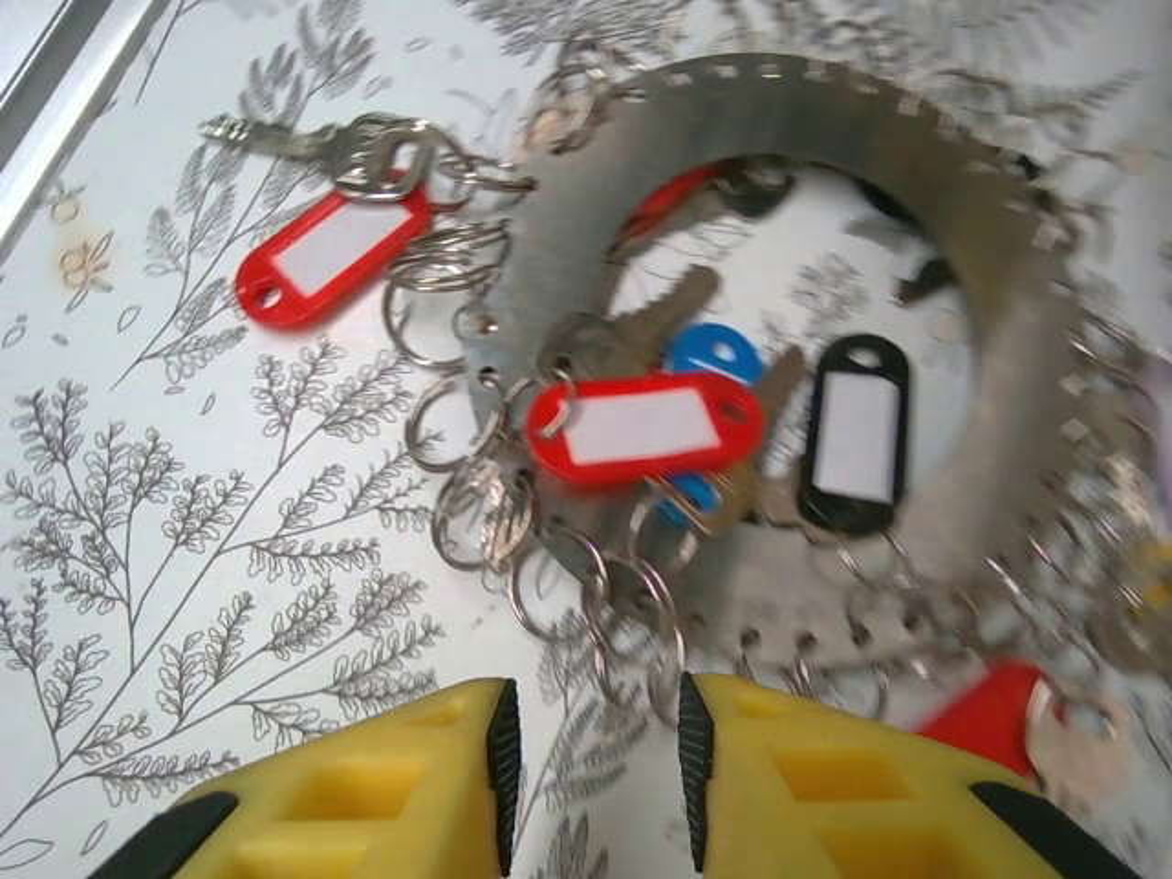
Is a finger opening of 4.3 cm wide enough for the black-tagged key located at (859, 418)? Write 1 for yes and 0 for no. 1
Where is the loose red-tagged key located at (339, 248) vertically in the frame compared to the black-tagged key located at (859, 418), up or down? up
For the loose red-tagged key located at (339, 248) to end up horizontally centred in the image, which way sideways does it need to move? right
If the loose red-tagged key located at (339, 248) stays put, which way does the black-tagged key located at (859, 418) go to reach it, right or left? left
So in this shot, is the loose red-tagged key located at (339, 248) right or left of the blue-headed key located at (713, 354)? left
